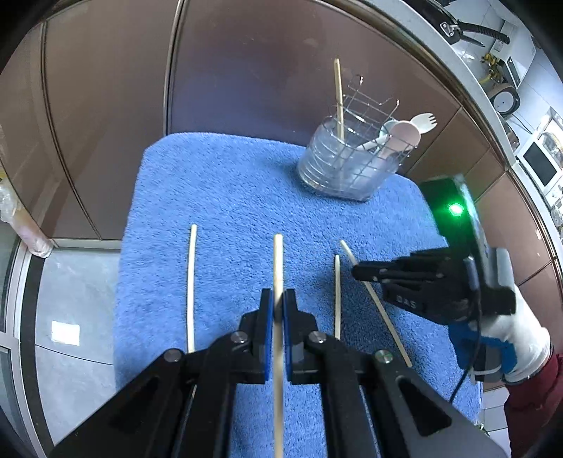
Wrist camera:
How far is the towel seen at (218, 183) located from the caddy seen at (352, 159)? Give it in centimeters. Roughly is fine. 18 centimeters
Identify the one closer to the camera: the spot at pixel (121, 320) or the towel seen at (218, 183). The spot at pixel (121, 320)
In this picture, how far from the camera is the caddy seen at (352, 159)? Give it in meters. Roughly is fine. 0.26 meters
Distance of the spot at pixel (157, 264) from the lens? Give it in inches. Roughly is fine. 7 inches
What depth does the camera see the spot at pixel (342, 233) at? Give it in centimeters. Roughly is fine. 29 centimeters
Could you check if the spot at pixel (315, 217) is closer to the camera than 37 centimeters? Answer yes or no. Yes
